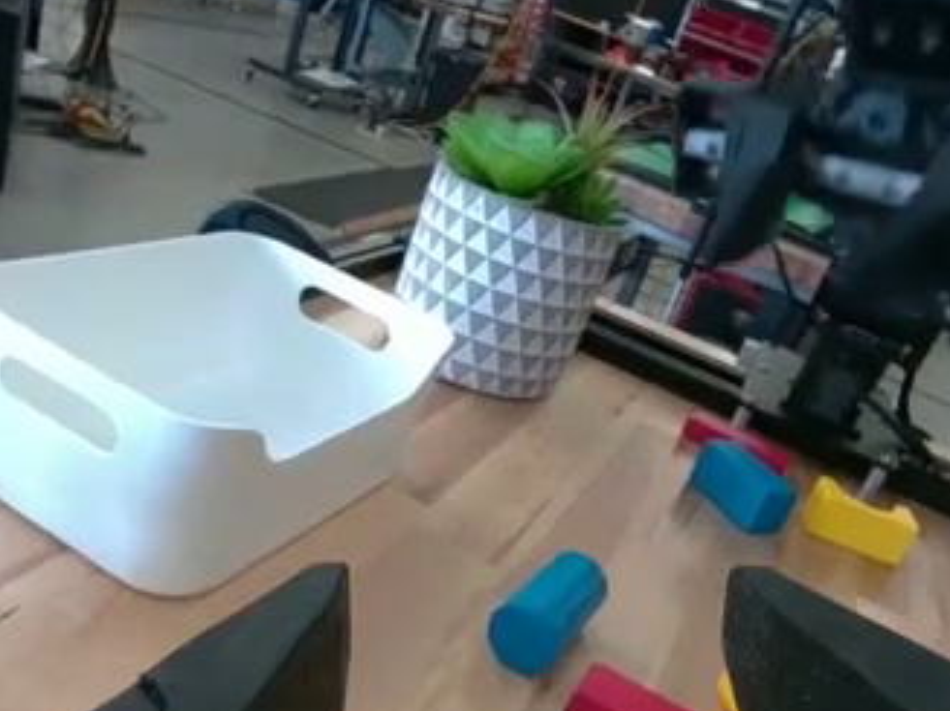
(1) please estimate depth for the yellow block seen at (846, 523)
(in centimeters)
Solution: The yellow block seen at (846, 523) is at a depth of 59 centimeters.
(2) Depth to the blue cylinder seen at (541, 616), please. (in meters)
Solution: From the viewpoint of this photo, the blue cylinder seen at (541, 616) is 0.38 meters away.
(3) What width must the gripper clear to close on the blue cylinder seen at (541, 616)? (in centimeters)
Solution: The breadth of the blue cylinder seen at (541, 616) is about 3 centimeters.
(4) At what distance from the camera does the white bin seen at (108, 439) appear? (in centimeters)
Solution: The white bin seen at (108, 439) appears at a camera distance of 34 centimeters.
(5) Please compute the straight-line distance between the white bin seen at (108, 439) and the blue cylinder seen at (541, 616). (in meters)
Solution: The direct distance between the white bin seen at (108, 439) and the blue cylinder seen at (541, 616) works out to 0.18 meters.
